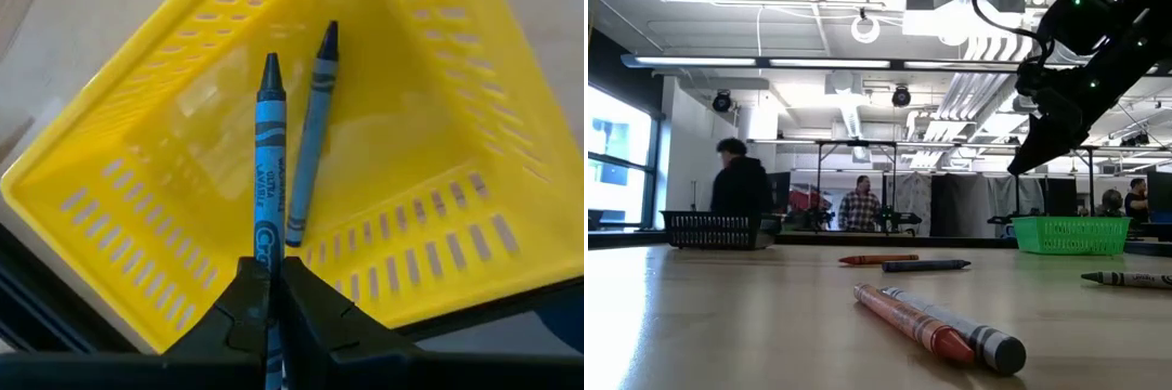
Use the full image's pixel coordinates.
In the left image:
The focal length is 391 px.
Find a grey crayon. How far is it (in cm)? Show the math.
Pixel: (312, 147)
Edge pixels: (294, 245), (334, 20)
Size in the image = √((334 − 294)² + (245 − 20)²) = 229 px
True size ≈ 9.1 cm
Depth = focal length × true size / size in the image = 391 × 9.1 / 229 = 15.5 cm
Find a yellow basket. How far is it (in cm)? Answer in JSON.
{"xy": [150, 171], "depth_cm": 18.5}
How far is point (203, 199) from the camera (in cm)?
18.7
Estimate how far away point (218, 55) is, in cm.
14.7
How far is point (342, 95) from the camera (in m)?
0.14
